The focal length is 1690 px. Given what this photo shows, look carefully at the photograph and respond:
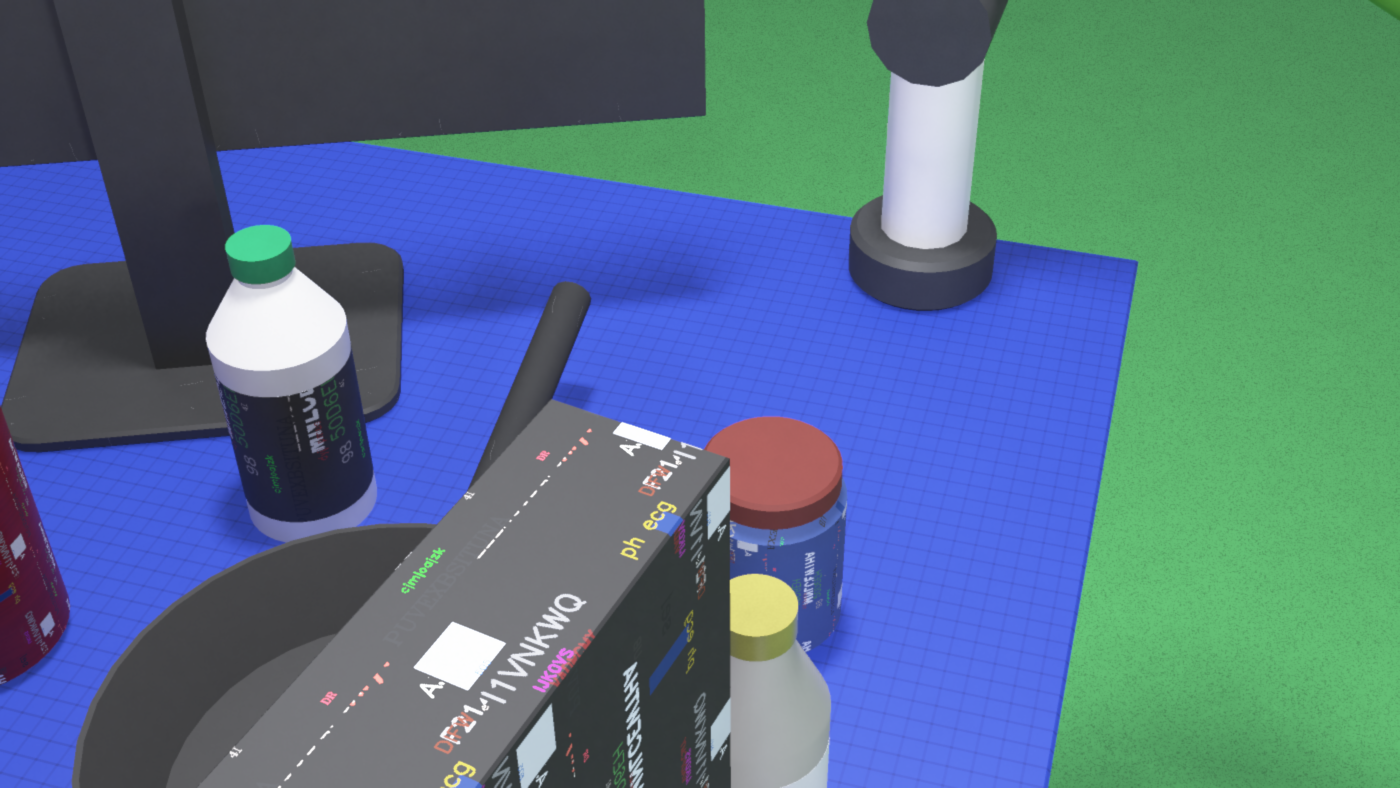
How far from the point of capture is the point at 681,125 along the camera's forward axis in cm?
244.3

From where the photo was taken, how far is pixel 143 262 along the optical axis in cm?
91.4

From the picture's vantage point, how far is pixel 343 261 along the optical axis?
1.04 m

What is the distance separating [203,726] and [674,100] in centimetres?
40.6

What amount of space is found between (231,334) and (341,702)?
1.432ft

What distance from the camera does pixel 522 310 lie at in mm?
1016

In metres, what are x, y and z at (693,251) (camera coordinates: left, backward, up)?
(0.004, -1.061, 0.089)

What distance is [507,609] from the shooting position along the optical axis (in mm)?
413

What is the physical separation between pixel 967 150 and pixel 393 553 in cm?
40.0

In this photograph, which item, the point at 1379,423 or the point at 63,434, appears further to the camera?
the point at 1379,423

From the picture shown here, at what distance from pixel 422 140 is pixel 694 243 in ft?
4.70

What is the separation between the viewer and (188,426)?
0.92 metres

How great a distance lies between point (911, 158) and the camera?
963 mm

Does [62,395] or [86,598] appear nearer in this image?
[86,598]

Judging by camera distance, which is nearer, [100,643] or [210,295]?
[100,643]

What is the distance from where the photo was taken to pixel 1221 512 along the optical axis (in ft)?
5.92

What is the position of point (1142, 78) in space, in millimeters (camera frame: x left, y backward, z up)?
(-662, -2531, 472)
